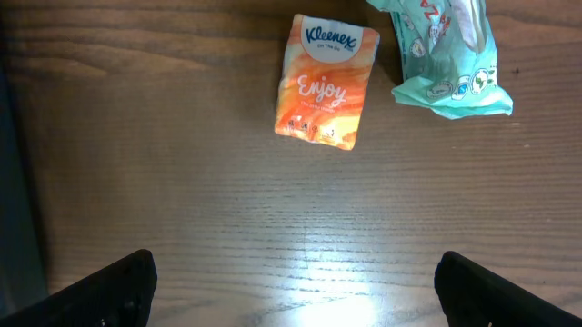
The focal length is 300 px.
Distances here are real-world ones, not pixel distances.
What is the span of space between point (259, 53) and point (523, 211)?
221 millimetres

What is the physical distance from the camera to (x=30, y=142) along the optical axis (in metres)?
0.225

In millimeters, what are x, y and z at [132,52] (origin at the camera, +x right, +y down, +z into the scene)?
(-116, -80, 210)

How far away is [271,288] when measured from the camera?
0.233 meters

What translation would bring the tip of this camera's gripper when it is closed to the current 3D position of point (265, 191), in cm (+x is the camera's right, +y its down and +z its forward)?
(-2.0, -1.3, 12.6)

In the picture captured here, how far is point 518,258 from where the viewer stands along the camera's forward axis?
0.716ft

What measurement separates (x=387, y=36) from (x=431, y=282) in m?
0.184

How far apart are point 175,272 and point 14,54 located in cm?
20.2

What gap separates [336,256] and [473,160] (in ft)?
0.400

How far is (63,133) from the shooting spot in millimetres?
223

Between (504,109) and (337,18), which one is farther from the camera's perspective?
(337,18)

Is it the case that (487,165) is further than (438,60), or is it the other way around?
(487,165)

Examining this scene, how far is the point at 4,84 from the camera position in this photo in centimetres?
21.5

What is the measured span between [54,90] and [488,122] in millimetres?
317

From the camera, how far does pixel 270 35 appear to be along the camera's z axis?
0.204 m

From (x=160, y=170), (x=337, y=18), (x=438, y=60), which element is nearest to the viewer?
(x=438, y=60)

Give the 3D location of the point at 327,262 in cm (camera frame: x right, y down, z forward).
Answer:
(2.6, 7.6, 22.7)

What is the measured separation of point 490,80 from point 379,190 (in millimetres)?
97

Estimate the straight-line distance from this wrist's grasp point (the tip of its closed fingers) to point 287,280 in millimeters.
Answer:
148

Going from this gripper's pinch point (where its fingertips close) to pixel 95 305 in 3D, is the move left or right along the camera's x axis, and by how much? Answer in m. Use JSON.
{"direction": "left", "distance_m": 0.048}

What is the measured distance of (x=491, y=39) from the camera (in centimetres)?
15.9

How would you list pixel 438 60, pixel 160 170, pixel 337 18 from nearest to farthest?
1. pixel 438 60
2. pixel 337 18
3. pixel 160 170

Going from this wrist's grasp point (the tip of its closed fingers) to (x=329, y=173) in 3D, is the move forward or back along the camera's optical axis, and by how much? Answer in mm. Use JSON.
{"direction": "forward", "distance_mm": 121}

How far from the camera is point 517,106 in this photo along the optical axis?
202 millimetres

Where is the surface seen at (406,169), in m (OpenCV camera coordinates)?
(0.081, 0.004, 0.213)

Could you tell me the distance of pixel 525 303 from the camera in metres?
0.061

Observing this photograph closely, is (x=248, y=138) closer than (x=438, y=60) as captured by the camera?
No
